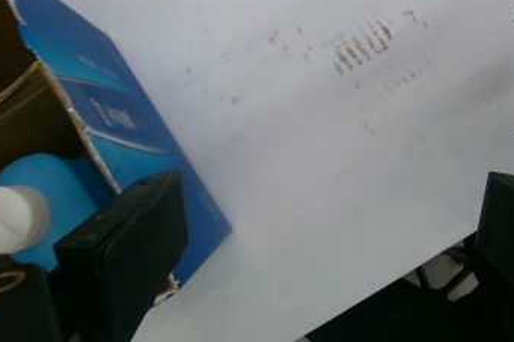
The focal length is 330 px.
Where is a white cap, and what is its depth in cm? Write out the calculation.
Position in the image: (12, 205)
Opposite edges: (15, 187), (15, 250)
Span in pixels = 250 − 187 = 63 px
Actual span ≈ 3.0 cm
Depth = focal length × actual span / span in pixels = 330 × 3.0 / 63 = 15.7 cm
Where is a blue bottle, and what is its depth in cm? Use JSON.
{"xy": [68, 180], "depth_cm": 18.5}
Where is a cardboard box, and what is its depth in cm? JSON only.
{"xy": [67, 107], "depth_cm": 18.3}
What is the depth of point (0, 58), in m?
0.285
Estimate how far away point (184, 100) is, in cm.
34.9
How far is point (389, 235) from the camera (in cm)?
35.9
